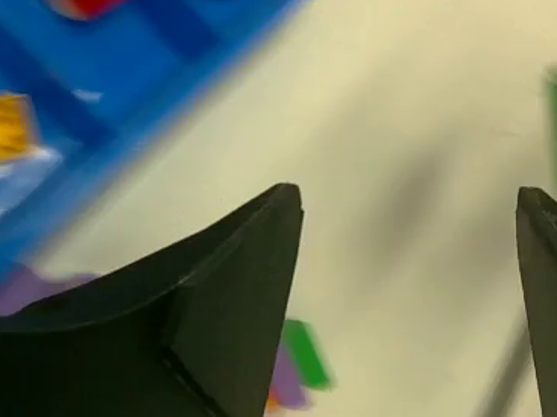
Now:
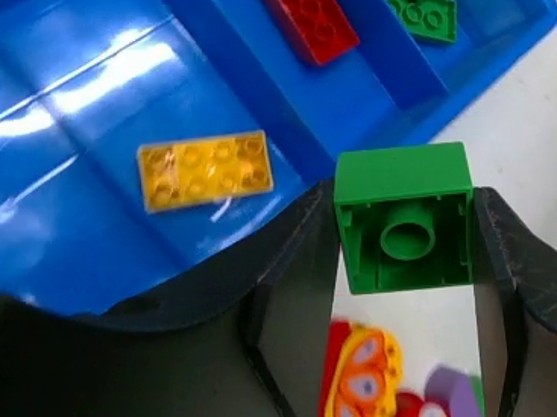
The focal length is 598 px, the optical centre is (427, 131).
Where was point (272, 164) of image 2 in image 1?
[41, 127]
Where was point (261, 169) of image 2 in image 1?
[23, 132]
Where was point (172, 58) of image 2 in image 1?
out of view
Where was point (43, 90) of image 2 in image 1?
out of view
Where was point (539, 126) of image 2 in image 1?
[335, 74]
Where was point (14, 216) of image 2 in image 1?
out of view
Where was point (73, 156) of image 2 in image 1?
out of view
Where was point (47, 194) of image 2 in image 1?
out of view
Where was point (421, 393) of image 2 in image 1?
hidden
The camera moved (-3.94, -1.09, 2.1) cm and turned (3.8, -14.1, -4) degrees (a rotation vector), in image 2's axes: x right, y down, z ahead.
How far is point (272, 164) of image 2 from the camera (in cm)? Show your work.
In image 1: (41, 127)
Lens distortion: too large to triangulate
Depth ≈ 34.3 cm
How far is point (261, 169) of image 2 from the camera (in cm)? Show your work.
In image 1: (23, 132)
Lens distortion: too large to triangulate
Depth ≈ 32.1 cm
